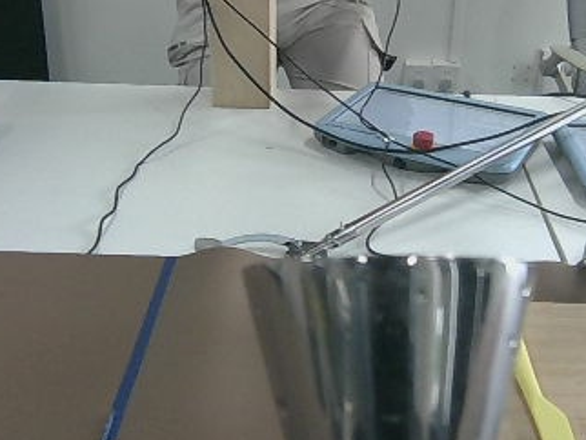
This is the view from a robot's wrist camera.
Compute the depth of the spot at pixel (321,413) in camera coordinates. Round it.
It's 12 cm away.

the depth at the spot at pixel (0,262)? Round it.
I'd estimate 75 cm.

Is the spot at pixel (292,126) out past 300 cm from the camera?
No

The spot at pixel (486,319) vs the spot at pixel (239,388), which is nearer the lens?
The spot at pixel (486,319) is nearer.

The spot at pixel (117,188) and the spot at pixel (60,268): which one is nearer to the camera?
The spot at pixel (60,268) is closer to the camera.

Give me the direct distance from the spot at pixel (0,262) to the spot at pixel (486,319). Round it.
Straight line: 69 cm.

